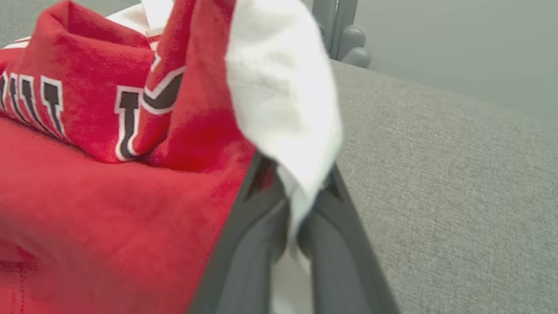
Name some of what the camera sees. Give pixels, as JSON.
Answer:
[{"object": "garment", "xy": [91, 181]}]

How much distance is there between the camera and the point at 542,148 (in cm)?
30.2

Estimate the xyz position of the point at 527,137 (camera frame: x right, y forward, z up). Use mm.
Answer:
(186, 312, 15)

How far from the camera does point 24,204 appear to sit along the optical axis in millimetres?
150

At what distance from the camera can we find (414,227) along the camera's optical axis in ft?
0.779

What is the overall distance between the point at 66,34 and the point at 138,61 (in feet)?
0.099

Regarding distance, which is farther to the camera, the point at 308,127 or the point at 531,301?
the point at 531,301

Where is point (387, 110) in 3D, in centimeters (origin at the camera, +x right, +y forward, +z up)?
(8.3, 31.8, 3.5)

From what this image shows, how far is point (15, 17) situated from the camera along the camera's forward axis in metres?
0.384

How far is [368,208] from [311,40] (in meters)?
0.171

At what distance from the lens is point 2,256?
0.615 feet

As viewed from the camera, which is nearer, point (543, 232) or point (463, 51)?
point (543, 232)

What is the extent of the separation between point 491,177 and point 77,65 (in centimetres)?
24.9

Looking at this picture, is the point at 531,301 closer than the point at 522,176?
Yes

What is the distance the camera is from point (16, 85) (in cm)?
18.0

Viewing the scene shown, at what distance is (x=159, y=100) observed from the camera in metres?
0.148

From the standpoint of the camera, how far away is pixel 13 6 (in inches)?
15.85

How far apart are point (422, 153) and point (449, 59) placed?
415 mm
